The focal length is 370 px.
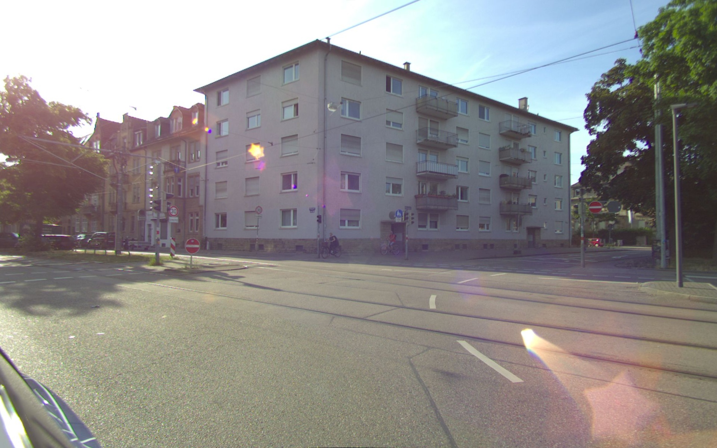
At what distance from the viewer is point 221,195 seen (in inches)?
1391

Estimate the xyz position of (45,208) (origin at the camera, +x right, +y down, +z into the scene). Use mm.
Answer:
(-22879, -1016, 27733)

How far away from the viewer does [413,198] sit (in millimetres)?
33484

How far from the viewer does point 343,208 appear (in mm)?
29254

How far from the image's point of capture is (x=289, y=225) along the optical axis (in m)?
30.3

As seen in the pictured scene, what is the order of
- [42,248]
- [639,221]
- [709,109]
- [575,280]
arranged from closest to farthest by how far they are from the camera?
[575,280]
[709,109]
[42,248]
[639,221]

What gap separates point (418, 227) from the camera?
34.1m

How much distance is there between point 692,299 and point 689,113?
9149 mm

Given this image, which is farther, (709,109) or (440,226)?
(440,226)

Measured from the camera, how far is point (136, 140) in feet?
151

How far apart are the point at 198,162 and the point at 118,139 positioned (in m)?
19.3

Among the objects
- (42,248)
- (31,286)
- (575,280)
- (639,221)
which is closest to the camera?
(31,286)

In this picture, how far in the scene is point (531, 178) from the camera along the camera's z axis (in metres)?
41.9

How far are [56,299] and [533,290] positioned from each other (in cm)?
1116

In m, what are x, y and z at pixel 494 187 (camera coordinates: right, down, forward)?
(15.28, -3.67, 40.17)

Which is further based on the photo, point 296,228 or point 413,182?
point 413,182

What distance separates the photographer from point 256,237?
31937 mm

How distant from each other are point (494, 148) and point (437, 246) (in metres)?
13.6

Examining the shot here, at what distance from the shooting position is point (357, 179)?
3144cm

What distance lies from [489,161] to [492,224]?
6.55 meters

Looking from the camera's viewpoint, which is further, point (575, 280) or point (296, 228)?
point (296, 228)

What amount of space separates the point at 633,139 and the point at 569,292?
67.8ft

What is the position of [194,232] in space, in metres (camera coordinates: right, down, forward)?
(-16.20, 0.98, 37.97)
